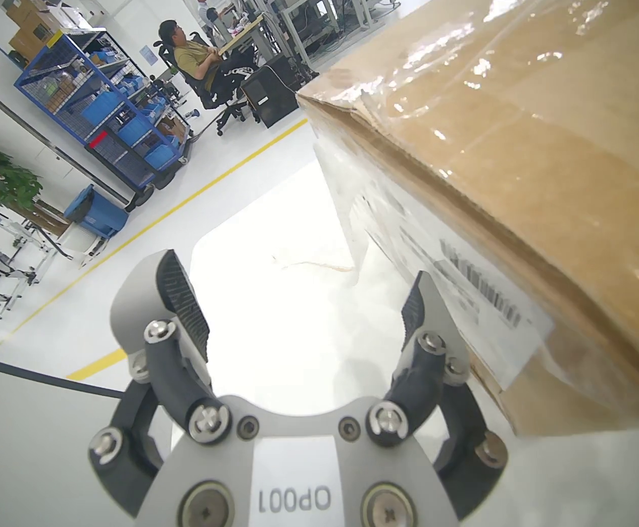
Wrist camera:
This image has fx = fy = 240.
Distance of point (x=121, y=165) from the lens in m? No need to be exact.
2.9
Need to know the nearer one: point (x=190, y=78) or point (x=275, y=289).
point (x=275, y=289)
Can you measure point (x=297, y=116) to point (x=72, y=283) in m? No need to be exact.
3.2
